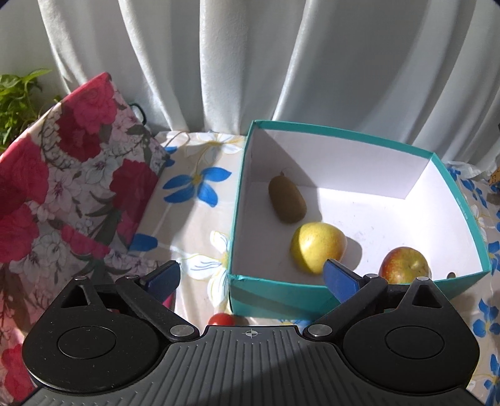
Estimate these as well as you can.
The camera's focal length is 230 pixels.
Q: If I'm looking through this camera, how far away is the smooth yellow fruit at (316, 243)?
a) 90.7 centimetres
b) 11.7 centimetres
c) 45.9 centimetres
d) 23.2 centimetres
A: d
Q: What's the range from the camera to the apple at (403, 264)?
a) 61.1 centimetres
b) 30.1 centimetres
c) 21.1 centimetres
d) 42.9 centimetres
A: c
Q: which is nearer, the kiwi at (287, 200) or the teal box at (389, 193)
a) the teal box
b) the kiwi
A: b
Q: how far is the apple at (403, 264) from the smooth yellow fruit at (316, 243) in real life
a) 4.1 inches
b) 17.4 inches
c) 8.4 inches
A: a
